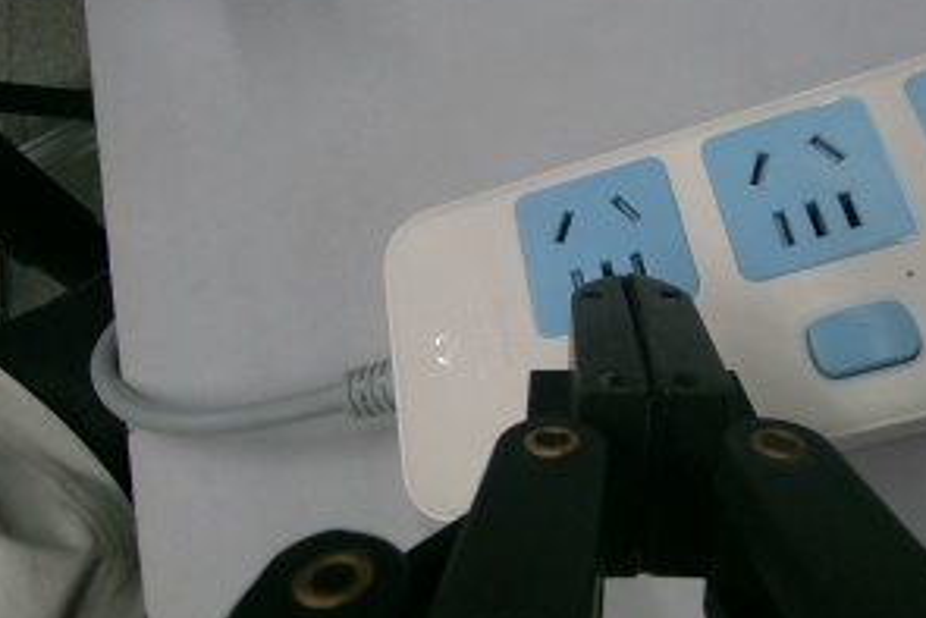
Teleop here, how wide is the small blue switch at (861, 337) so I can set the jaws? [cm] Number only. 1.1
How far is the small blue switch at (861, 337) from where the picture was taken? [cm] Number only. 12.2
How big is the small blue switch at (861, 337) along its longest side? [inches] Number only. 0.7
